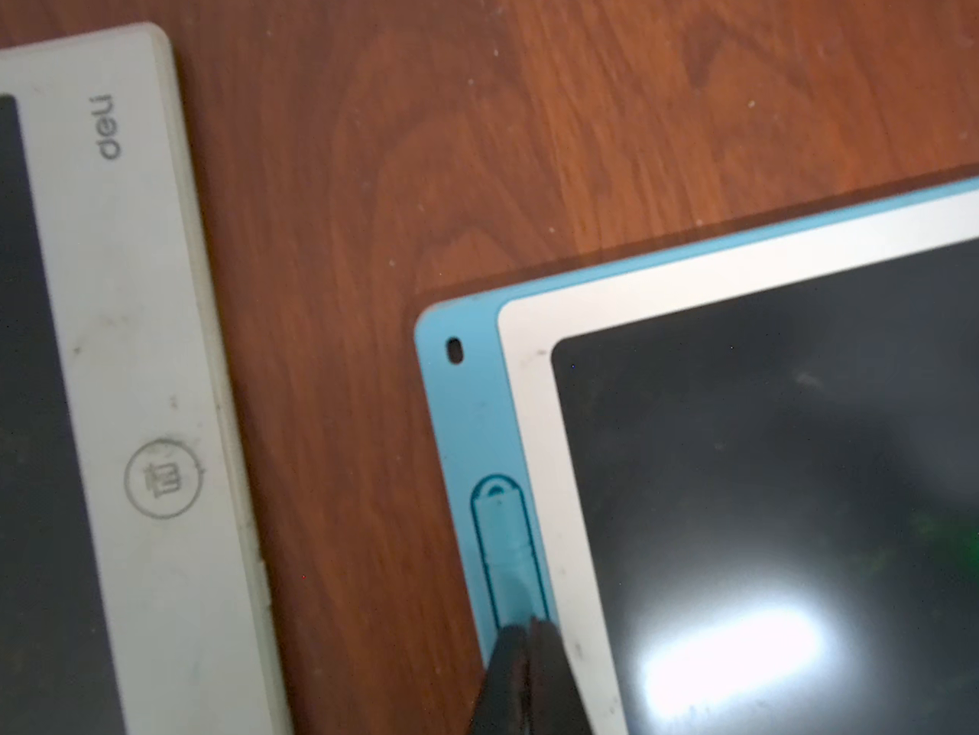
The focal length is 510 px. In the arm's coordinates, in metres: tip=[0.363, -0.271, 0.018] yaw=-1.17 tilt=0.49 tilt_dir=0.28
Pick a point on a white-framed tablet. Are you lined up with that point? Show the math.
White-framed tablet: pixel (142, 395)
Spot straight below the gripper: (530, 635)
Offset right in the picture ≈ -0.071 m
Offset up in the picture ≈ 0.043 m
Picture right, in the arm's axes = (cos(yaw), sin(yaw)) = (cos(-1.17), sin(-1.17)) = (0.390, -0.921)
Picture up, in the arm's axes = (-sin(yaw), cos(yaw)) = (0.921, 0.390)
Move = offset right · picture right + offset up · picture up = -0.071 · (0.390, -0.921) + 0.043 · (0.921, 0.390) = (0.012, 0.082) m
Target = tip + move = (0.363, -0.271) + (0.012, 0.082) = (0.375, -0.189) m
Distance to move = √(0.012² + 0.082²) = 0.083 m
Lined up (within 0.02 m)? 0.083 ≥ 0.02, so no
